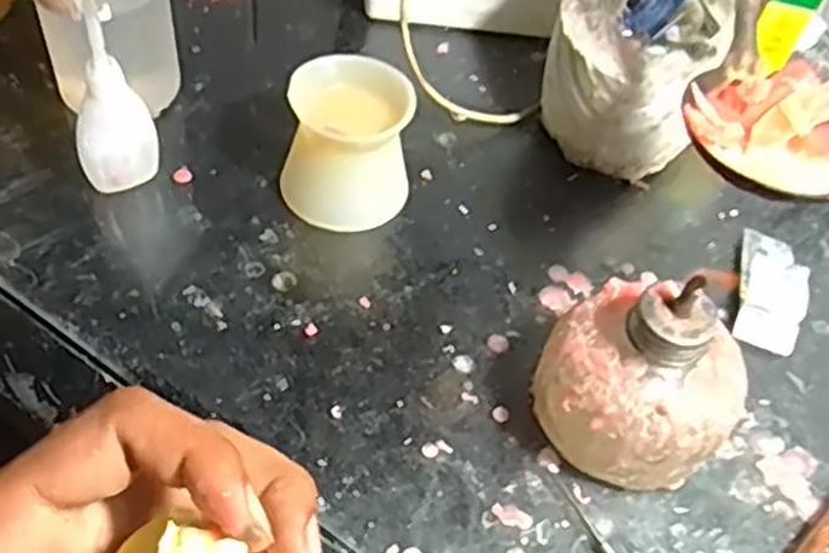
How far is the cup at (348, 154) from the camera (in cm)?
39.4
